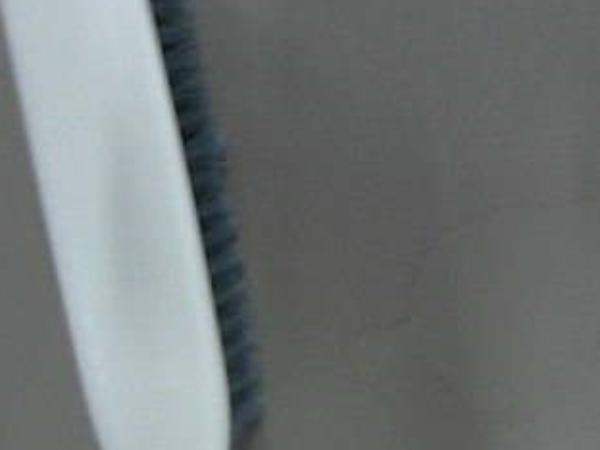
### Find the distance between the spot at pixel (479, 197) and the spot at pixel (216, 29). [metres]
approx. 0.097 m

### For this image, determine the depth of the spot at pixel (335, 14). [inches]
approx. 10.8 in

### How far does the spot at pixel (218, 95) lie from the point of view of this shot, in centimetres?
approx. 28.2 cm

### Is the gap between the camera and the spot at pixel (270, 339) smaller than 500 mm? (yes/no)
yes

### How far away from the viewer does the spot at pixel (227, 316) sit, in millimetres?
approx. 287 mm

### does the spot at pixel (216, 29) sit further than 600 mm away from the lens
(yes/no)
no

